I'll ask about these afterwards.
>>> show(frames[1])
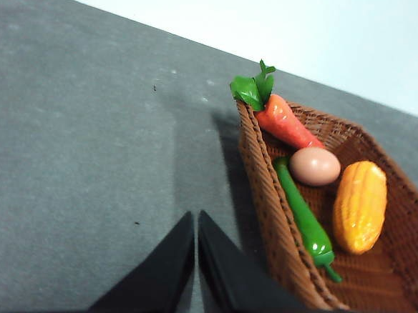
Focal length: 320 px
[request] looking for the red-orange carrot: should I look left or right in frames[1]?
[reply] right
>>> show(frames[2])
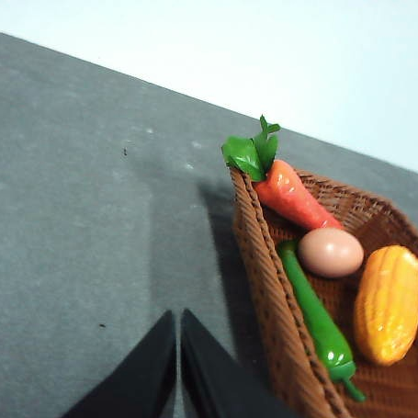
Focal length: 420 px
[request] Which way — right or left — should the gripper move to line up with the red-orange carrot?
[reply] right
